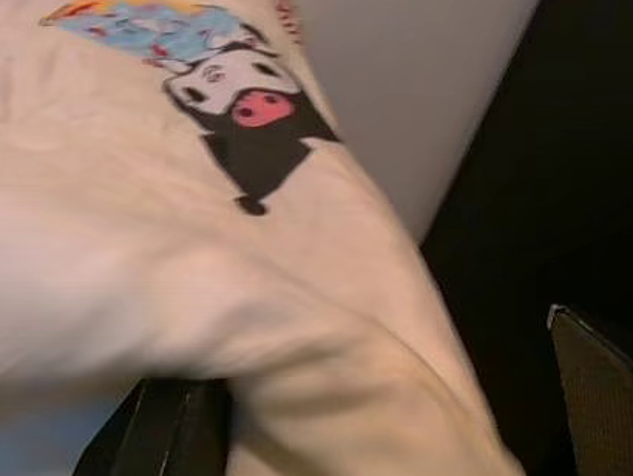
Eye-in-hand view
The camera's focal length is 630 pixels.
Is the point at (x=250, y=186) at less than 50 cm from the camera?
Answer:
yes
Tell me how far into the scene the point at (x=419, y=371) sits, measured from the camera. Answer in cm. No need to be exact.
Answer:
10 cm.
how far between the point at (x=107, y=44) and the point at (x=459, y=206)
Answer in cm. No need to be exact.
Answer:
Just about 69 cm.
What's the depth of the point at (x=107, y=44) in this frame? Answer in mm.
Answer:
About 430 mm from the camera.
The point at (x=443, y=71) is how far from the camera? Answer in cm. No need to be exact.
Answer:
Maybe 94 cm.
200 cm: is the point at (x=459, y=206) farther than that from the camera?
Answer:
no
